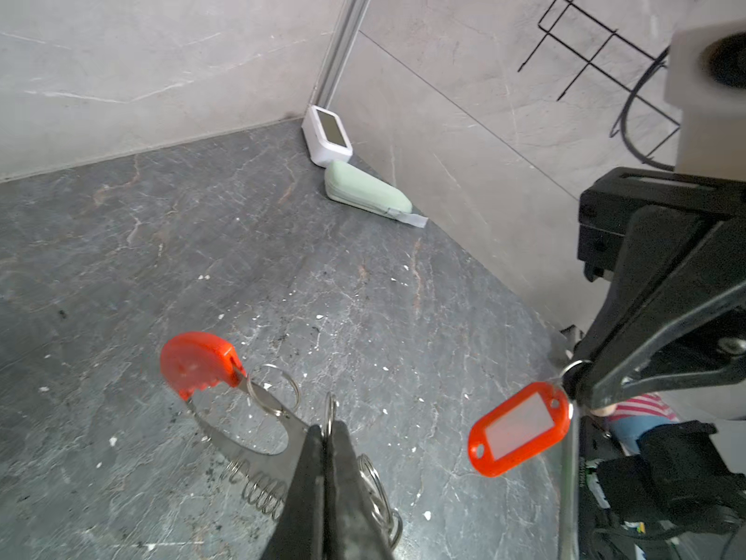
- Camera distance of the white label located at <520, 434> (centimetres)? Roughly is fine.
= 12
